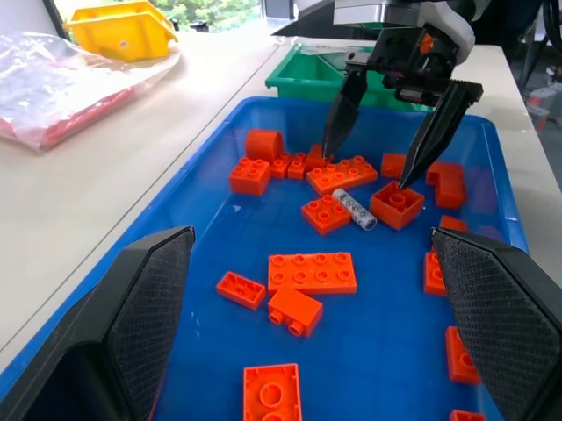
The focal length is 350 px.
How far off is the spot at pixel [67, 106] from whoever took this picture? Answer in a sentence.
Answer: I'd estimate 452 millimeters.
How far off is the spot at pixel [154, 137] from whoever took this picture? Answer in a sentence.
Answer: I'd estimate 438 millimeters.
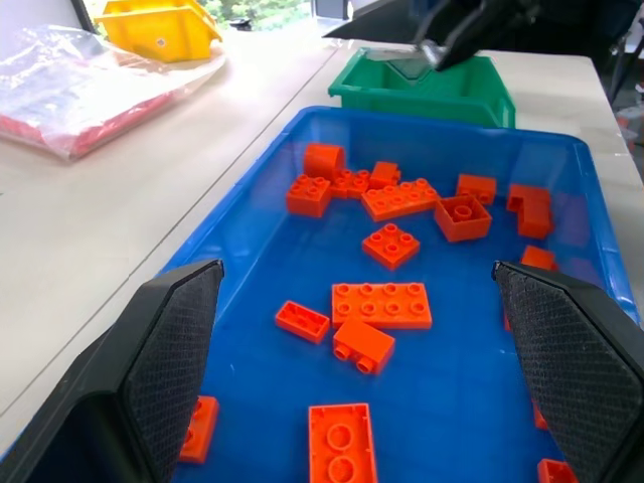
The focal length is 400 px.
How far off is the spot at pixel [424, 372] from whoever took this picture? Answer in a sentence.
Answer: I'd estimate 224 millimeters.
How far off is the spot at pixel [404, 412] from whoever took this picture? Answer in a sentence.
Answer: I'd estimate 208 millimeters.
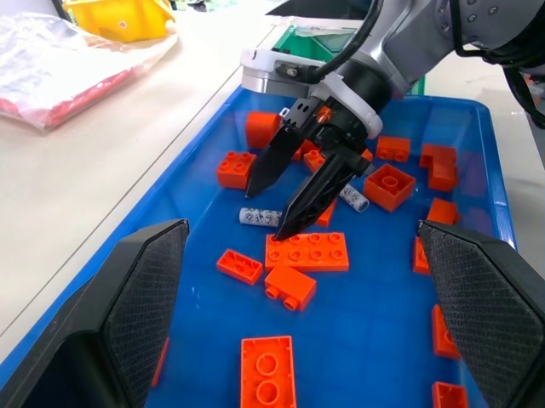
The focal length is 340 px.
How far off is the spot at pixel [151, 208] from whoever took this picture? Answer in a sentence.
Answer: I'd estimate 230 millimeters.
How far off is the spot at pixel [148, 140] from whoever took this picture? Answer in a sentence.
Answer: I'd estimate 401 millimeters.
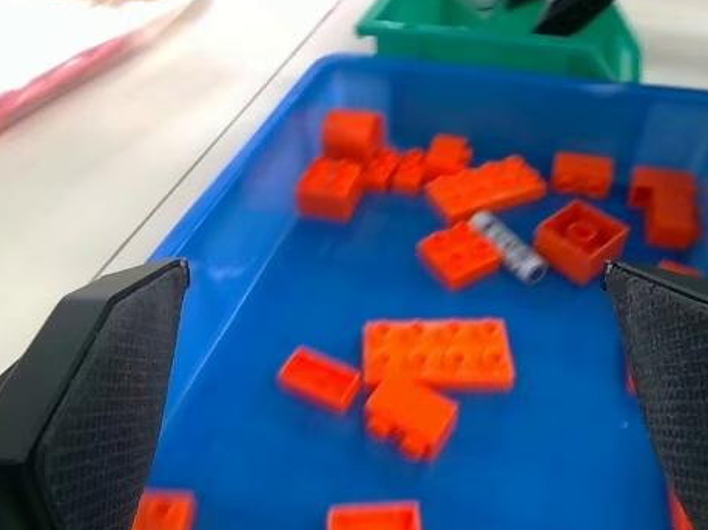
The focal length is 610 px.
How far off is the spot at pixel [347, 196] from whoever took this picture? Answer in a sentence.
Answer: I'd estimate 329 millimeters.
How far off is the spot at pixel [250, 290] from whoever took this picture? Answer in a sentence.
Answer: I'd estimate 302 millimeters.
